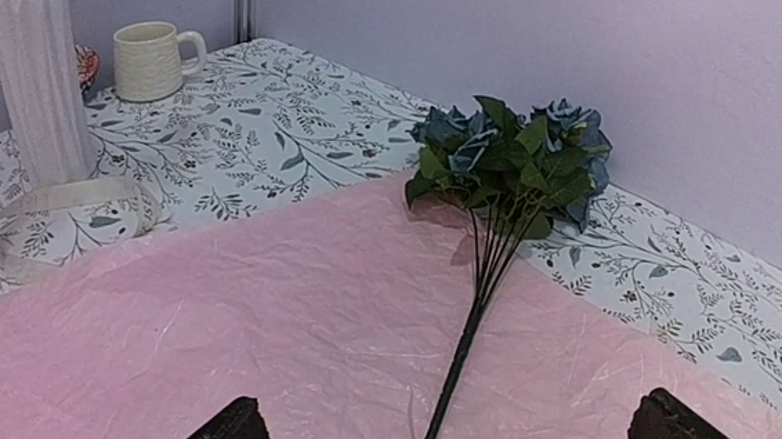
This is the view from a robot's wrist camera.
Would moving the gripper rightward in the image take it from the green leaf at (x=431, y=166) toward the vase?
Answer: no
If a vertical line swept across the image from right to left, which would it hit last: the green leaf or the vase?
Answer: the vase
